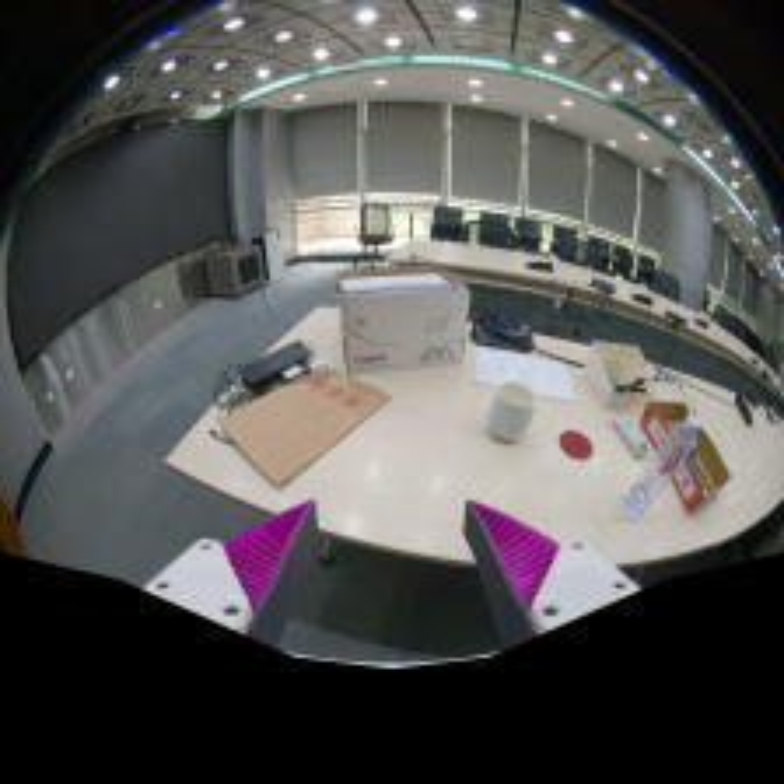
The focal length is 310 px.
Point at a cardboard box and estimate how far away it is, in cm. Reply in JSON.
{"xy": [404, 323], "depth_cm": 72.7}
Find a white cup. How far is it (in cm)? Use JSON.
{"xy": [512, 407], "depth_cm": 55.3}
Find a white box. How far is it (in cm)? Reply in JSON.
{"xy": [607, 365], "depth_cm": 73.5}
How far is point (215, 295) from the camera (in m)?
3.520
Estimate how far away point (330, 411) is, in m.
0.672
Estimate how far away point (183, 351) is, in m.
2.388
